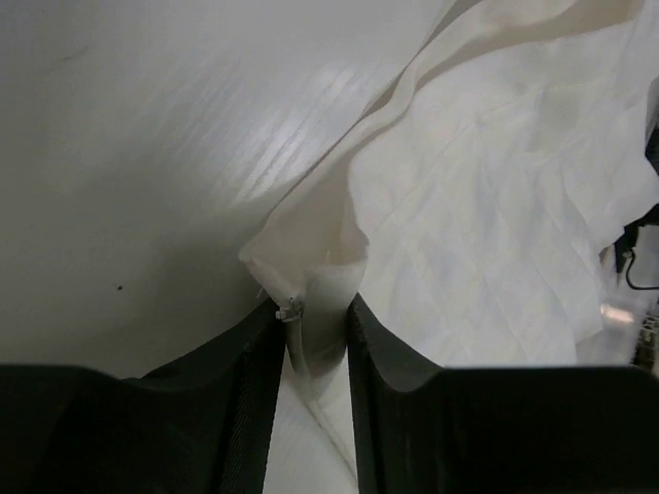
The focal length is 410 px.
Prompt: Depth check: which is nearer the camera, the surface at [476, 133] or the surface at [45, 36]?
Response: The surface at [45, 36]

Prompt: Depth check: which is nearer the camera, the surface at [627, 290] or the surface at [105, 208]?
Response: The surface at [105, 208]

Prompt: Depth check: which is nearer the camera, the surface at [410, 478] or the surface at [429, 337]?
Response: The surface at [410, 478]

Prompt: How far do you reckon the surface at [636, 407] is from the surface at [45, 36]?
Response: 4.6 in

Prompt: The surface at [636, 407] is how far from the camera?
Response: 1.3 in

